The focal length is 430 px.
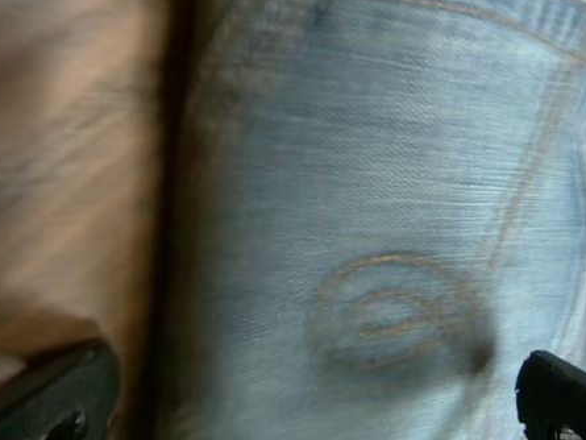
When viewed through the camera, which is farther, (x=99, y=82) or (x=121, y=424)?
(x=121, y=424)

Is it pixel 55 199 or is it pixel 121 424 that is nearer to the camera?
pixel 55 199

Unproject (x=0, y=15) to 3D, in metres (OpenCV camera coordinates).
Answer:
(-0.049, -0.034, 0.073)

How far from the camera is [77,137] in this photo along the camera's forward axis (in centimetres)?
8.5

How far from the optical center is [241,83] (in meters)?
0.089

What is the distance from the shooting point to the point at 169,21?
8.9 cm

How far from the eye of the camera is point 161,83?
0.092m

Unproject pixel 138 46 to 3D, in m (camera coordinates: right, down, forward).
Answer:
(-0.031, -0.035, 0.087)

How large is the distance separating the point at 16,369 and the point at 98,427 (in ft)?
0.067

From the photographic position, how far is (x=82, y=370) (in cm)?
8.6

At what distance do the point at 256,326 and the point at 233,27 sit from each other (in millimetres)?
64

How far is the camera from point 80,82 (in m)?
0.083

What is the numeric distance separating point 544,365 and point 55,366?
3.75 inches

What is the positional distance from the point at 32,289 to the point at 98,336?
0.060 feet

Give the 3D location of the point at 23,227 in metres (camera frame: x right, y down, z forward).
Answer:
(-0.051, 0.001, 0.084)

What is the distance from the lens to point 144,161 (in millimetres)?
94

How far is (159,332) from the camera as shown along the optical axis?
107 millimetres

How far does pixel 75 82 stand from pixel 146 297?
0.160 ft

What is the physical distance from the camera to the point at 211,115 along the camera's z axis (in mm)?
90

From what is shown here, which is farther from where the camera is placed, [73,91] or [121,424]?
[121,424]
